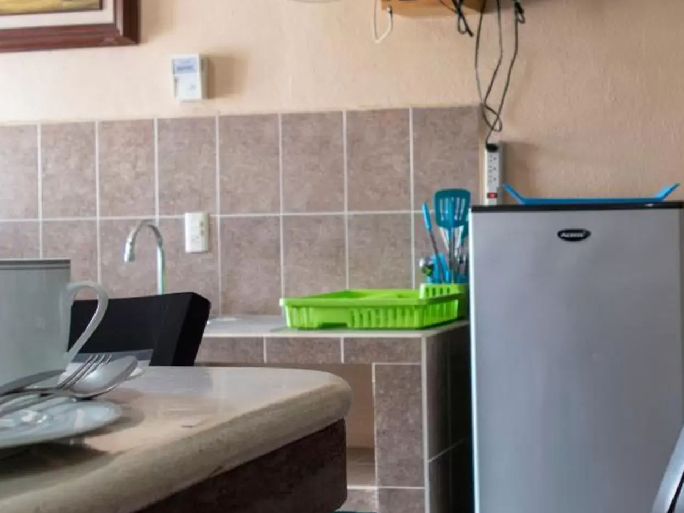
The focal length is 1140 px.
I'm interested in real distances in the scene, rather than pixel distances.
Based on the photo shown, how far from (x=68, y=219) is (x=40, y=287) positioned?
8.56ft

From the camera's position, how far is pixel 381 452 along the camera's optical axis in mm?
2597

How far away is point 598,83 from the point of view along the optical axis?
2.82 meters

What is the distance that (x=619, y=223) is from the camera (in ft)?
7.78

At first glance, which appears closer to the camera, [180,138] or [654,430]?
[654,430]

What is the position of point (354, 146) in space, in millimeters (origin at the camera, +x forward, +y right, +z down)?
(3078, 37, -296)

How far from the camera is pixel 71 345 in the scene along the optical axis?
149 cm

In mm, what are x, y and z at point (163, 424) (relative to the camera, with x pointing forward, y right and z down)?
(782, -114, 110)

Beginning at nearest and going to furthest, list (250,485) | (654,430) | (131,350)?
(250,485) → (131,350) → (654,430)

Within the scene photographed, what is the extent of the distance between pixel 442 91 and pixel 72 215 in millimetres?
1136

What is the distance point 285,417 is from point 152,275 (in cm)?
252

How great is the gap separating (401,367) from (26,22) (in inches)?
64.7

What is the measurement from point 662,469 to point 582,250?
1.65 ft

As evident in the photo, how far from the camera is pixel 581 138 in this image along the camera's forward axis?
112 inches

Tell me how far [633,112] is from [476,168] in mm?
436

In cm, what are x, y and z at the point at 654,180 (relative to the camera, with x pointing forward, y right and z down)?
(277, 78, -19)

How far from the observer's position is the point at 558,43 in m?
2.86

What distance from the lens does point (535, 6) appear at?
9.47ft

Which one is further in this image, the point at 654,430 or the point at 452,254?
the point at 452,254

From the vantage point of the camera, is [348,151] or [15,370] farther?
[348,151]

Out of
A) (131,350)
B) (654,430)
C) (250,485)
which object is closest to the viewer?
(250,485)

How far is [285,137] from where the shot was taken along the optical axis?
10.3ft

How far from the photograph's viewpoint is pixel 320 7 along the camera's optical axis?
3133mm
